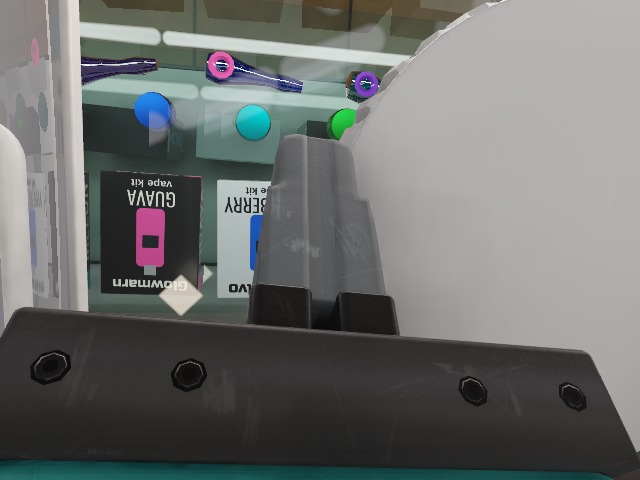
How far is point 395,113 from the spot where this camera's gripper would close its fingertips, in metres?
0.036

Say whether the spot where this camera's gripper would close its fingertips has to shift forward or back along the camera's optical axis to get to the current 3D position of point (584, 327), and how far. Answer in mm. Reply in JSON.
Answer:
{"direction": "forward", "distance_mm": 26}

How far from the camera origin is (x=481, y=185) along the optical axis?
0.140 meters

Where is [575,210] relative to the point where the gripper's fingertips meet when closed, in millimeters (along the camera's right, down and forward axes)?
(92, 6, 17)

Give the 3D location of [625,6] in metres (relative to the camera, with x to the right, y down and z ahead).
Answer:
(0.098, -0.075, 0.138)

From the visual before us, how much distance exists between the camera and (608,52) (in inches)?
5.52

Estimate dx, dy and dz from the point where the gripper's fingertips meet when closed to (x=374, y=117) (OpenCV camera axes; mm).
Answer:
(21, -21, 1)

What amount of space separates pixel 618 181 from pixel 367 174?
0.089 meters

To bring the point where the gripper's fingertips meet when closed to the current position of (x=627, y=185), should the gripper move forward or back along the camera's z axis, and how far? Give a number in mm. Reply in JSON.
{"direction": "forward", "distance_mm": 19}

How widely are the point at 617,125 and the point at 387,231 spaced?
0.086m

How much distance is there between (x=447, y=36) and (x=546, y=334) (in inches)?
4.20

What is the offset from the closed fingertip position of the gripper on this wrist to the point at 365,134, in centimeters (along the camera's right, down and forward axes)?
(1.8, -1.6, 0.1)

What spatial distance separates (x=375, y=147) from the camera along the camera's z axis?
0.435 feet

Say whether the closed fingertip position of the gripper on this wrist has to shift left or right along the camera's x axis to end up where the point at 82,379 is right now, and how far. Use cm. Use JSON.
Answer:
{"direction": "left", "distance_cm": 2.7}

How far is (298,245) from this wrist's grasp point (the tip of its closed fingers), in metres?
0.045

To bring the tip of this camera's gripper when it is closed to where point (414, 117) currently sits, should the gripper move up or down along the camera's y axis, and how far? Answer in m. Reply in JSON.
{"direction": "up", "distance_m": 0.022}

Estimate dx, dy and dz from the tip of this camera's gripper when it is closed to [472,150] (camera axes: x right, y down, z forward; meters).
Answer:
(0.053, -0.013, 0.008)

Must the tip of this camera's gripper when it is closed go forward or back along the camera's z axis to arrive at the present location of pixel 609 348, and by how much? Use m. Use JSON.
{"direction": "forward", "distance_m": 0.029}

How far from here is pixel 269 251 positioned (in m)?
0.086

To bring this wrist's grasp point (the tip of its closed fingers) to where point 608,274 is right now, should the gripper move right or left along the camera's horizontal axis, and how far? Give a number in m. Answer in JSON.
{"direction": "right", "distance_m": 0.107}
